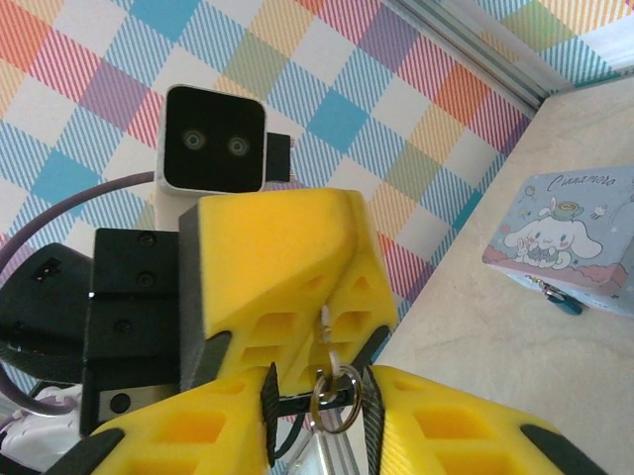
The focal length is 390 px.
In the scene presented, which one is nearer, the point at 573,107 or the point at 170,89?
the point at 170,89

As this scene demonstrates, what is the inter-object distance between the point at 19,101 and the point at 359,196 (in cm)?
77.0

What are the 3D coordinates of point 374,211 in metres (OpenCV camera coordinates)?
(0.122, -0.054, 0.759)

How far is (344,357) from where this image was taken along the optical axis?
0.109m

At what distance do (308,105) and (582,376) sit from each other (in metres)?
0.570

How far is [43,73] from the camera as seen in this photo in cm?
63.4

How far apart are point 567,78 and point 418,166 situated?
28.2 centimetres

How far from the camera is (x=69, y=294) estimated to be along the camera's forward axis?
18.9cm

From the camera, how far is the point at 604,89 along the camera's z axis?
57.4 centimetres

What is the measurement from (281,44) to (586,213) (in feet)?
1.789

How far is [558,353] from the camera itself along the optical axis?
0.416 metres

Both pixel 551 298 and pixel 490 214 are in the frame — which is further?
pixel 490 214

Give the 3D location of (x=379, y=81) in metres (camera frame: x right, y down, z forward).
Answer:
(0.125, -0.291, 0.717)

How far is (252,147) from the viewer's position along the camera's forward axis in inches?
6.58

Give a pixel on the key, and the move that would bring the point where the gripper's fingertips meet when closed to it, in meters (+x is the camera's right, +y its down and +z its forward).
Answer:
[324,337], offset (0.001, -0.011, 0.002)

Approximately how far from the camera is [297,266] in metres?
0.080

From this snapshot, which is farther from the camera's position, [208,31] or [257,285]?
[208,31]

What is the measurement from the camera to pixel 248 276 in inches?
3.29
